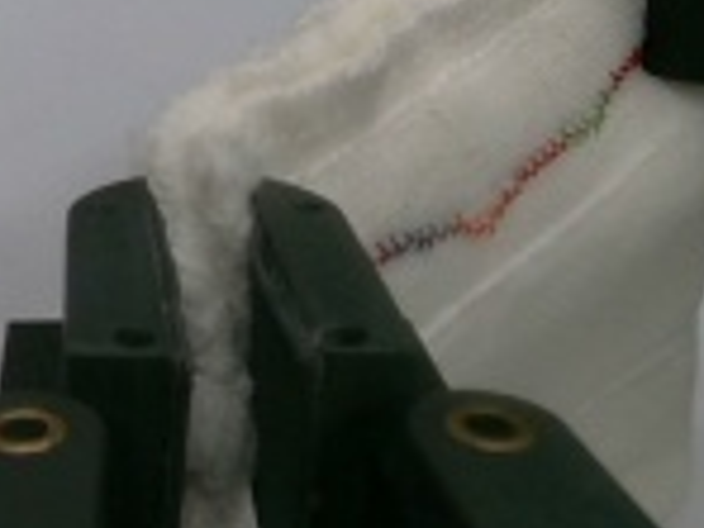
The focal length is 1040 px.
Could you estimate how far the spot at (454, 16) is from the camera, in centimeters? The spot at (454, 16) sits about 13.9 centimeters away.
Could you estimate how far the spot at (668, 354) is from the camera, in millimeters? Its depth is about 186 millimeters.
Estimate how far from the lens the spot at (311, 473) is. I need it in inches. Depth: 3.1 inches.
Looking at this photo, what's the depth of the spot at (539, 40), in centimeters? Maybe 15.4 centimeters.
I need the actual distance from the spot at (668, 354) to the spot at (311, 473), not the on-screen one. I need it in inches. About 4.7 inches.
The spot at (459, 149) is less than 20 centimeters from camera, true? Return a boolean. true
